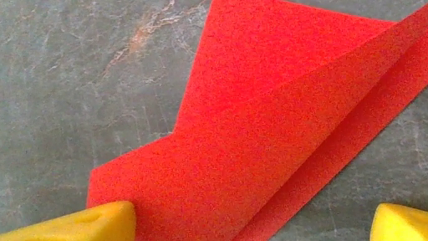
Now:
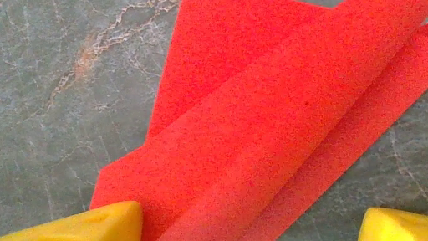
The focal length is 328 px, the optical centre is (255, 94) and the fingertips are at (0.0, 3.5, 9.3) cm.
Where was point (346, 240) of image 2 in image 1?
[359, 228]
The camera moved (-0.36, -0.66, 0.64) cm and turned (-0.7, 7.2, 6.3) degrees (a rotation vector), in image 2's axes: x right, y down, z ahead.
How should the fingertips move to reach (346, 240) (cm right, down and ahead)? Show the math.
Match in image 1: (359, 228)
Lens distortion: small
Without the rotation = (359, 228) rotated by (0.7, -7.2, -6.3) degrees = (328, 209)
Disparity in y = 209 - 240 = -31 px
Pixels from centre = 209 - 94 = 115 px
Depth = (focal length · move down - pixels from centre · move ahead) / disparity = (328 · (-0.66) - 115 · 0.64) / (-31) = (-216.48 - 73.6) / (-31) = -290.08 / (-31) = 9.4 cm
Right of the camera = (x - centre x) · depth / focal length = (346 - 255) · 9.4 / 328 = 2.6 cm
Down from the camera = (y - centre y) · depth / focal length = (240 - 94) · 9.4 / 328 = 4.2 cm
From the fingertips = (right, down, depth) - fingertips = (2.6, 4.2, 9.4) - (0.0, 3.5, 9.3) = (2.6, 0.7, 0.1) cm
Between the fingers? maybe
